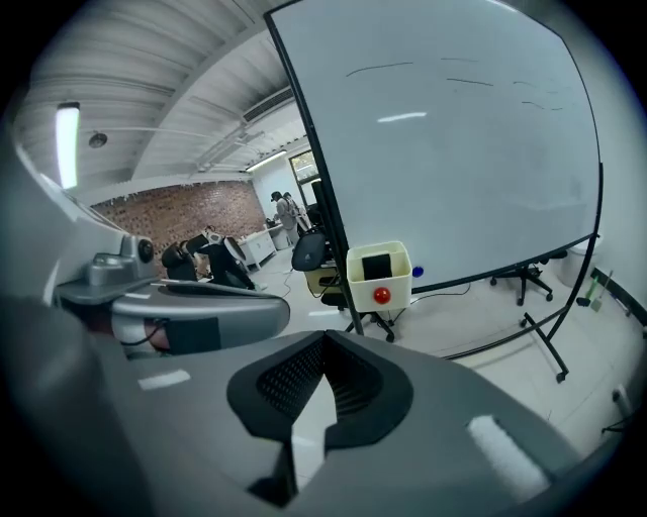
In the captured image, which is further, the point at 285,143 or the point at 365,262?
the point at 285,143

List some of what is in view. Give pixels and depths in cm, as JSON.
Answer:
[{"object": "box", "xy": [379, 273], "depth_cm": 27.0}]

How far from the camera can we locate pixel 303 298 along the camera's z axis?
197.5cm

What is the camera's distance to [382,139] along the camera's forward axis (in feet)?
0.757

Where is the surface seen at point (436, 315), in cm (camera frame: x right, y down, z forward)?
(91.7, 48.6, 104.4)

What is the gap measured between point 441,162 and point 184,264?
1459 millimetres

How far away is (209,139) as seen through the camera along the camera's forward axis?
68.93 inches

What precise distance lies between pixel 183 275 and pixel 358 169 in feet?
4.299

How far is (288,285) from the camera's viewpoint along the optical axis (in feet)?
7.757

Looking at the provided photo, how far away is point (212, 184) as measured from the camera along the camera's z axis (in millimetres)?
2906

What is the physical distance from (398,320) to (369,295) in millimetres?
1130

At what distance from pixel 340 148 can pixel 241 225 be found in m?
3.987

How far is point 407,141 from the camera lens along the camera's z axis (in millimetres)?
220

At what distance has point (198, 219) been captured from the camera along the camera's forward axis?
8.844ft

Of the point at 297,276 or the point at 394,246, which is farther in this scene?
the point at 297,276

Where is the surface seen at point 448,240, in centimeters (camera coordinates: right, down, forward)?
(27.5, -3.5, 28.4)

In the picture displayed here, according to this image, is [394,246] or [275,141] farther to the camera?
[275,141]

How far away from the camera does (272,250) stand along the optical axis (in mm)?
3862
